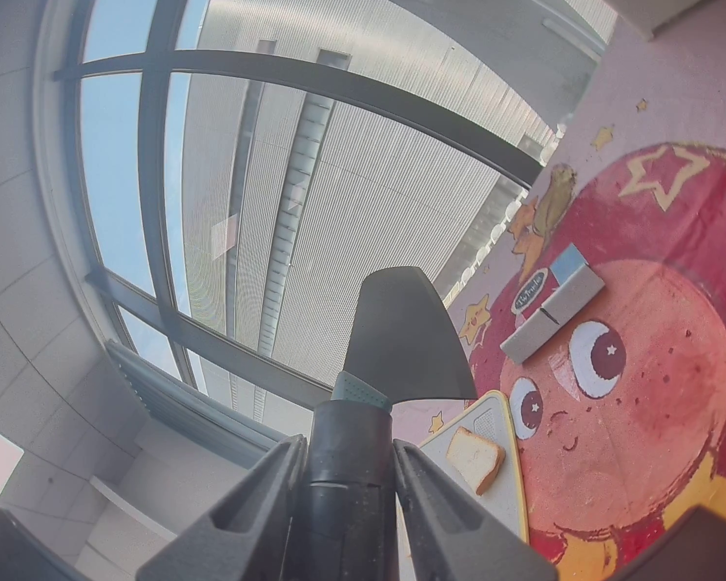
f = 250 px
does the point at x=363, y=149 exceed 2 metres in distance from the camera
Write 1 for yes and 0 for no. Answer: 0
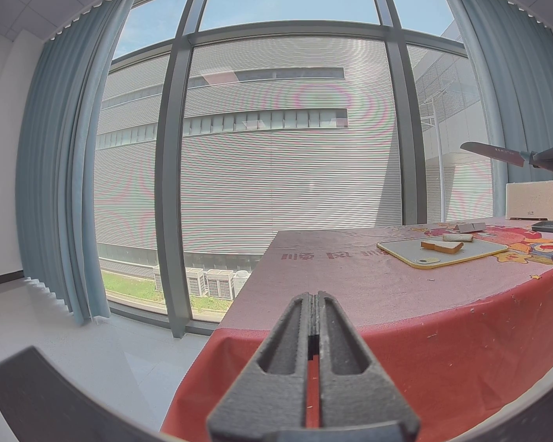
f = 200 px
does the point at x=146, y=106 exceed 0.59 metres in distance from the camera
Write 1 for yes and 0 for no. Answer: 1
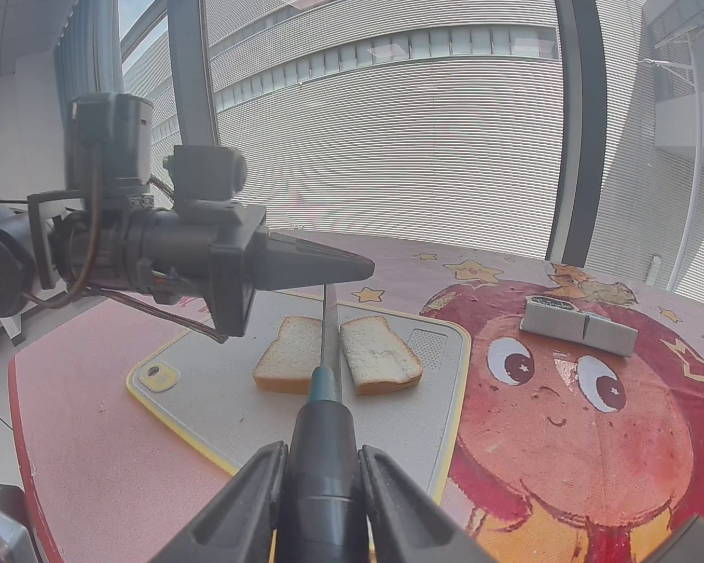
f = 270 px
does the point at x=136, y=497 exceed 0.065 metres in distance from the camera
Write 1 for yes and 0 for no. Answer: 1
